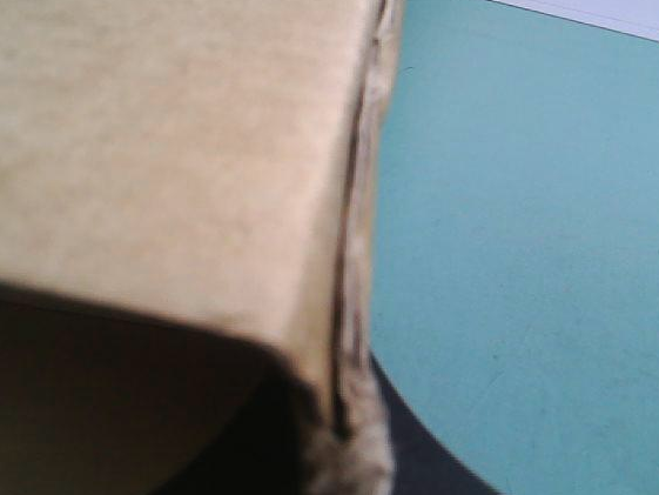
closer: point (525, 122) or point (604, 336)	Point (604, 336).
camera depth of point (477, 399)	25 cm.
point (531, 120)/point (617, 442) closer to camera	Point (617, 442).
sensor-to-point (535, 294) distance	28 cm.
